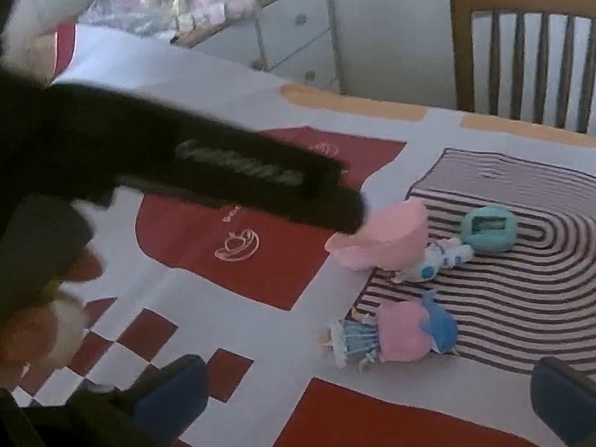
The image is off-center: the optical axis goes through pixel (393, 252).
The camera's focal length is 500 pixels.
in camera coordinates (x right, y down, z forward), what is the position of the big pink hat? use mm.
(5, -6, 322)
